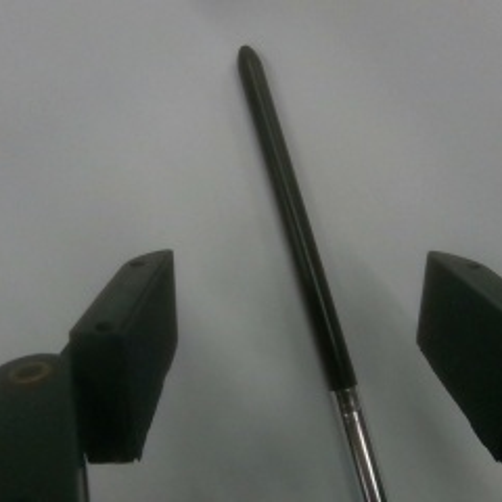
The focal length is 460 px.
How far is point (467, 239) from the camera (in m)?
0.132
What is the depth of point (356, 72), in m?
0.140
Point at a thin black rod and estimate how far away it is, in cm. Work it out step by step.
Location: (314, 285)
Opposite edges: (246, 46), (343, 388)
Size in pixels = sqrt((343 - 246)^2 + (388 - 46)^2) = 355 px
True size: about 10.5 cm
Distance = focal length * true size / size in pixels = 460 * 10.5 / 355 = 13.6 cm
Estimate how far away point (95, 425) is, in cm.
6.8
